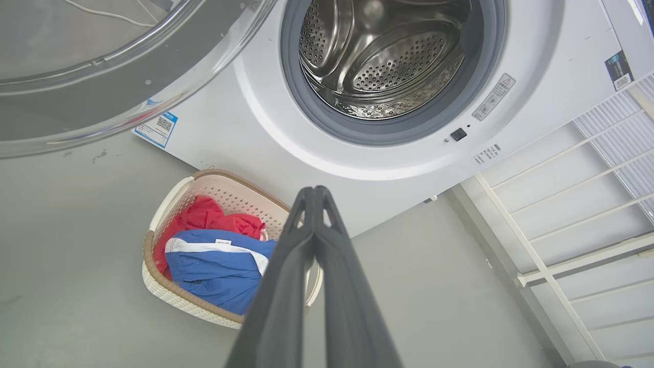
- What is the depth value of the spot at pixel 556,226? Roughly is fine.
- 154 cm
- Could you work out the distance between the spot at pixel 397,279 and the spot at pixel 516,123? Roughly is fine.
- 68 cm
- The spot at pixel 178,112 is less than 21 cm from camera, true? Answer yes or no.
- no
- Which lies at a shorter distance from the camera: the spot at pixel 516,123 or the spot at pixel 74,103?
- the spot at pixel 74,103
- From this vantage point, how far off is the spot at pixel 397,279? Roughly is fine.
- 92 cm
